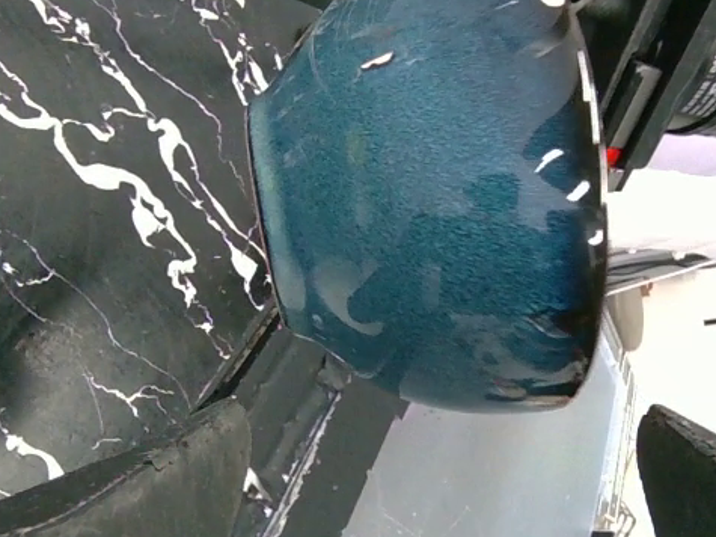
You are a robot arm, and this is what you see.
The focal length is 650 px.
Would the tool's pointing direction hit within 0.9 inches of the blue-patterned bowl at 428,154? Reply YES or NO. NO.
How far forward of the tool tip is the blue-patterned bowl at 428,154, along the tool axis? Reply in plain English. The approach depth from the fingertips to the blue-patterned bowl at 428,154 is about 0.9 inches.
